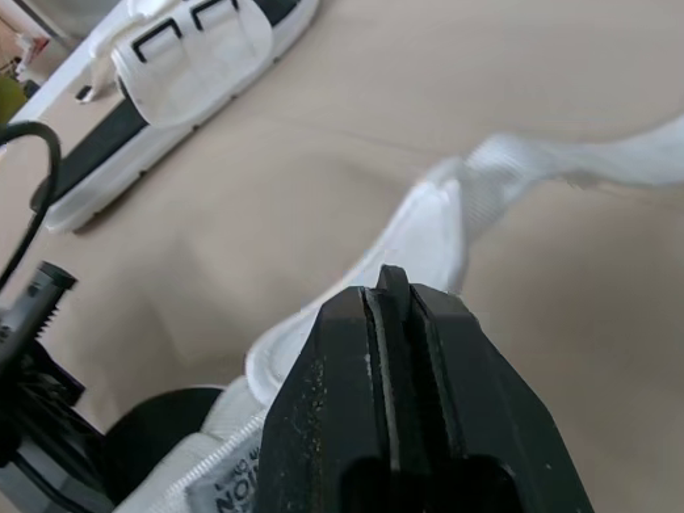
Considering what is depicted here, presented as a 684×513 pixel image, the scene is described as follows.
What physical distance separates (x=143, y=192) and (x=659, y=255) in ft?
1.03

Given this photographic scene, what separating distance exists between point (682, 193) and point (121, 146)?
1.063 feet

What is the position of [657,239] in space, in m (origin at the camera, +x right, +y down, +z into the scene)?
(0.100, -0.005, 0.160)

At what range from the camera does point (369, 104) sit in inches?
10.85

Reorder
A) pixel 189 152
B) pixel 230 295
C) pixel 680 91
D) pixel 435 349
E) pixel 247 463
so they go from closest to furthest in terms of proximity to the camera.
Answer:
pixel 435 349
pixel 247 463
pixel 680 91
pixel 230 295
pixel 189 152

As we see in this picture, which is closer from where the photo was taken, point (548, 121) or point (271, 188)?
point (548, 121)

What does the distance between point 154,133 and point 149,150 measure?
1.3cm

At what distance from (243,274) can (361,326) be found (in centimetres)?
18.8

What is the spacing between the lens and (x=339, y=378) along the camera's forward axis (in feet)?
0.21

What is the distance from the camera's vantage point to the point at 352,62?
0.31m

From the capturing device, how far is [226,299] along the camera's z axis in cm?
25.1

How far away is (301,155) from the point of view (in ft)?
0.93

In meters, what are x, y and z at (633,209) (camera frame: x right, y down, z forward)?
(0.098, -0.016, 0.169)

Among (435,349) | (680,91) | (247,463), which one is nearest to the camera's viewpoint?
(435,349)

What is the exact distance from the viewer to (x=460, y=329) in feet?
0.24

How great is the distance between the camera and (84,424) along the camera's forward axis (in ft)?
0.64

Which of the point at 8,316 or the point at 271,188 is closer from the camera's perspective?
the point at 8,316

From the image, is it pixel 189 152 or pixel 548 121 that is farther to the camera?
pixel 189 152

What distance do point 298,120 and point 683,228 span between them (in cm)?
20.9

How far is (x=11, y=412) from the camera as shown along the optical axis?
0.604 ft

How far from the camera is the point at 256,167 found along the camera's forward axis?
11.77 inches

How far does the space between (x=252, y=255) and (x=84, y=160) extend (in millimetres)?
188

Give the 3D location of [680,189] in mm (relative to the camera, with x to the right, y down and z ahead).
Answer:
(111, -22, 165)
